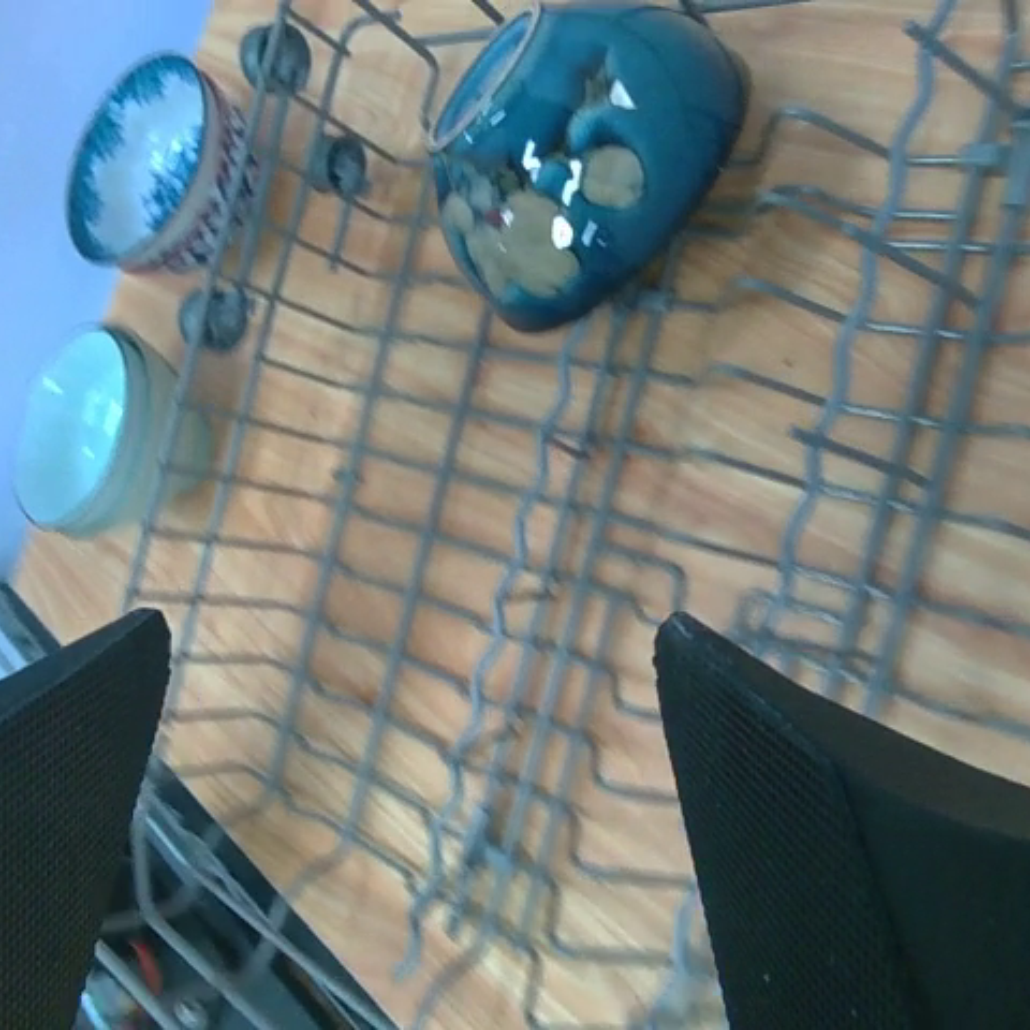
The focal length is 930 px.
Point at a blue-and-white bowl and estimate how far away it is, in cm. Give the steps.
Position in the image: (151, 134)
Edge pixels: (129, 270), (183, 56)
Apparent size = sqrt((183 - 129)**2 + (270 - 56)**2) = 221 px
Physical size ~ 12.0 cm
Depth = focal length * physical size / apparent size = 930 * 12.0 / 221 = 50.5 cm
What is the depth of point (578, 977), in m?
0.35
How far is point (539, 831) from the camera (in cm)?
37.1
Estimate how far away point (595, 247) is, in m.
0.29
